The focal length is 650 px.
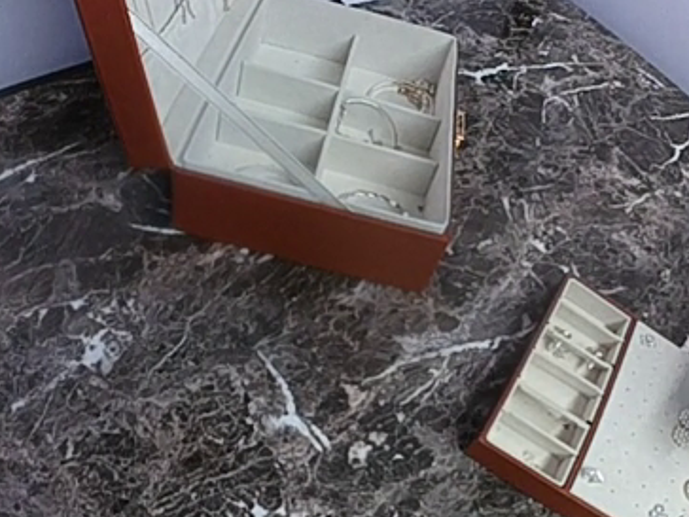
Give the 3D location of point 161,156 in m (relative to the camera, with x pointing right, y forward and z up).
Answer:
(-0.107, 0.368, 0.059)

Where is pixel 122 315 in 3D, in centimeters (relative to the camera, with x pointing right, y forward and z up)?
(-13.3, 37.4, -3.4)

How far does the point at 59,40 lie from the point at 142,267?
0.230 metres

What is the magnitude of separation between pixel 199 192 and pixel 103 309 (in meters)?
0.092

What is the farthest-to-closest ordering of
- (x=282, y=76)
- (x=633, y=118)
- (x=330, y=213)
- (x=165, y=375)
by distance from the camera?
1. (x=633, y=118)
2. (x=282, y=76)
3. (x=330, y=213)
4. (x=165, y=375)

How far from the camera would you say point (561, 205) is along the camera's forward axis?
51.6 cm

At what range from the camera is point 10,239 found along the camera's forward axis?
0.386 meters

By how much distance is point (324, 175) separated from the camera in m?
0.464

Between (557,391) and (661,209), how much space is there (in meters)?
0.259

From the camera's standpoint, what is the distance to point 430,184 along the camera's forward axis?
1.476ft

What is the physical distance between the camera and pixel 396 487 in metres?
0.346

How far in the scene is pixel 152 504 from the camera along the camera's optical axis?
1.021ft

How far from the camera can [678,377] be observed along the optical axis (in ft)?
1.317

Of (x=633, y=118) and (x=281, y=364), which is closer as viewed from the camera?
(x=281, y=364)

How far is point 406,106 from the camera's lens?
491 millimetres

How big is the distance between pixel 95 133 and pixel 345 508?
12.51 inches

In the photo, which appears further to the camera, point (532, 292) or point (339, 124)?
point (339, 124)

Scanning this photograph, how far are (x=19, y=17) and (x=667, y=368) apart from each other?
1.788 ft

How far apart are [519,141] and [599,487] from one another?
320 mm

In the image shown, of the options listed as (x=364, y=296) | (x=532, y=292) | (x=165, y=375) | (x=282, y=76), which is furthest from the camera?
(x=282, y=76)

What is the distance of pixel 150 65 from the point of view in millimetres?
330

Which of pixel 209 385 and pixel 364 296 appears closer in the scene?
pixel 209 385

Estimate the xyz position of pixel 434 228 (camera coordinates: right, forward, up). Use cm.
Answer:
(5.3, 38.4, 1.8)
